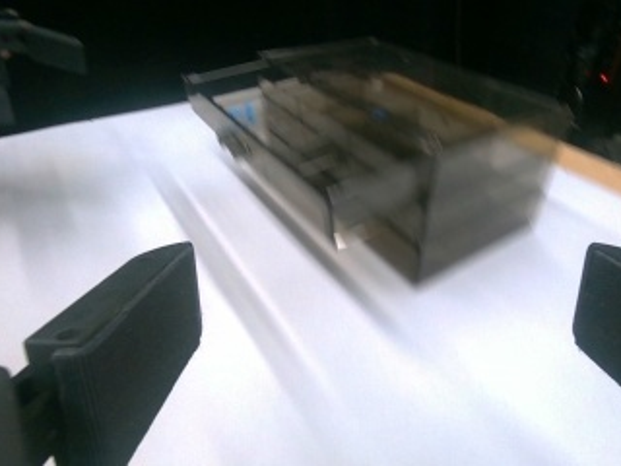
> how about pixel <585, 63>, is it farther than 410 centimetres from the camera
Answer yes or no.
No.
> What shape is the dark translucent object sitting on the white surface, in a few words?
Rectangular and box-like
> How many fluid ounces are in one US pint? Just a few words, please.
16 US fluid ounces
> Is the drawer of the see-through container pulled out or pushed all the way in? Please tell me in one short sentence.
The drawer is pulled out.
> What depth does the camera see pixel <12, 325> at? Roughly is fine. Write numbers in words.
Twenty-eight centimetres.
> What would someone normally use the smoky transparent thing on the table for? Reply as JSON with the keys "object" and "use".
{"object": "transparent drawer box", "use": "storing and organizing small items"}
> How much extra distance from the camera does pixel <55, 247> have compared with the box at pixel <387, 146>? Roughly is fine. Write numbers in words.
Six centimetres.
